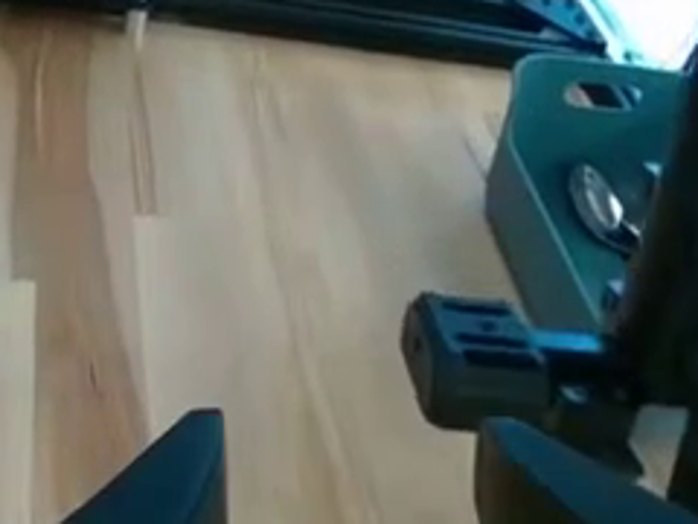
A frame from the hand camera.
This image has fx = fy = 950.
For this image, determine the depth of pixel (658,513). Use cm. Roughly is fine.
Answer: 8cm
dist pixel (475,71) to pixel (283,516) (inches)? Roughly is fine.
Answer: 15in
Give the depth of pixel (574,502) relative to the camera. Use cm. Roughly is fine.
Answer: 8cm
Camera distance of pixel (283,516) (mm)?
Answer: 351mm
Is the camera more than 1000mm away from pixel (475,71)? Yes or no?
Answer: no
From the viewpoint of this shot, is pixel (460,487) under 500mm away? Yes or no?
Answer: yes
